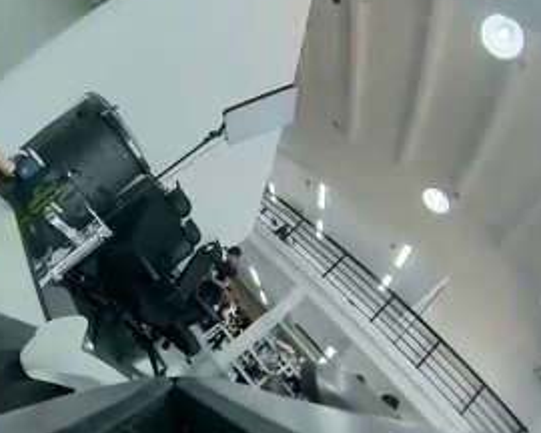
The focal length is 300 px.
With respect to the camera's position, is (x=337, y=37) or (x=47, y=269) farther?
(x=337, y=37)

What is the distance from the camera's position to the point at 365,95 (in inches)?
277.42

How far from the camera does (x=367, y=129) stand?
7.783m

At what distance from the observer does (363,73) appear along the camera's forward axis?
21.706 feet

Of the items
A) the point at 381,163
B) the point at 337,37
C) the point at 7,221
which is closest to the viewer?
the point at 7,221

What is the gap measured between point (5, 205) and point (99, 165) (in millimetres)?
1046

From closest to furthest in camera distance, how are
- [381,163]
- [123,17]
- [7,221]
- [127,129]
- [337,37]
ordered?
[7,221]
[123,17]
[127,129]
[337,37]
[381,163]

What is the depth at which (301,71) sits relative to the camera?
24.947ft

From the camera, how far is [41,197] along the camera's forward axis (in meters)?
0.676

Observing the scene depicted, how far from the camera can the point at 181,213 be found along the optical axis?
229.1cm

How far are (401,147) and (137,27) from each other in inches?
284.17

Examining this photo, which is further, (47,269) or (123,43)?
(123,43)

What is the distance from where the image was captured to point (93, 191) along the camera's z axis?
159.5 cm

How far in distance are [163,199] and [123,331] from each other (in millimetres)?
1224

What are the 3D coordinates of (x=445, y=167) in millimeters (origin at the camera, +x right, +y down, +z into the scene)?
(3938, -1074, 6775)

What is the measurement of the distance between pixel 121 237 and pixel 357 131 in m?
7.410

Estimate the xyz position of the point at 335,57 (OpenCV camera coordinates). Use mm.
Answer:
(1590, -3513, 6630)

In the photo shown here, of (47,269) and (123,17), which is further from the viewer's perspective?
(123,17)

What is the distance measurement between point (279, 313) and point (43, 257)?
6.125 meters

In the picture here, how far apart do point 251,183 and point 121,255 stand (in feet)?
8.849

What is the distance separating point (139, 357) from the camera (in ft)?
7.109

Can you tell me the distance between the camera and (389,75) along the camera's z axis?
623.7 centimetres

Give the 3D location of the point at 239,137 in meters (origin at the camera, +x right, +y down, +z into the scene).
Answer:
(-0.161, -0.446, 1.689)
